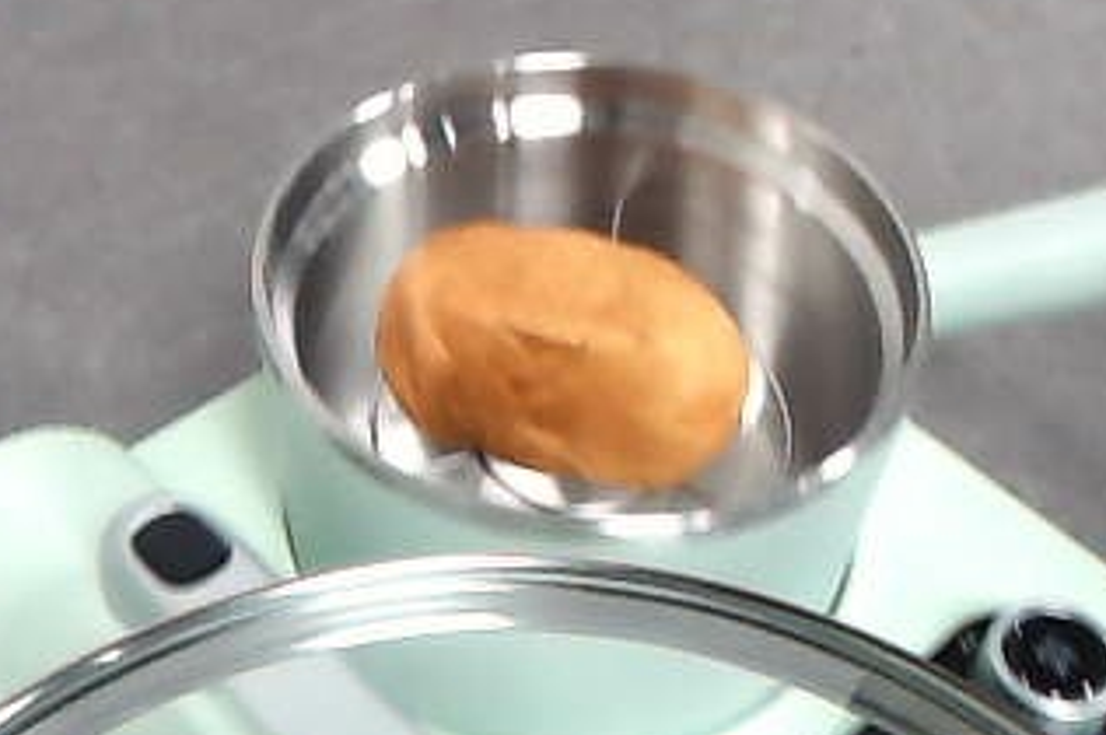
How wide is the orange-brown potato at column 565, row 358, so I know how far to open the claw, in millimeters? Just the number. 59
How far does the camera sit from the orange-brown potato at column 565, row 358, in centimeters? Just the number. 36.2
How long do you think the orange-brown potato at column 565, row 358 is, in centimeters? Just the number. 8.9
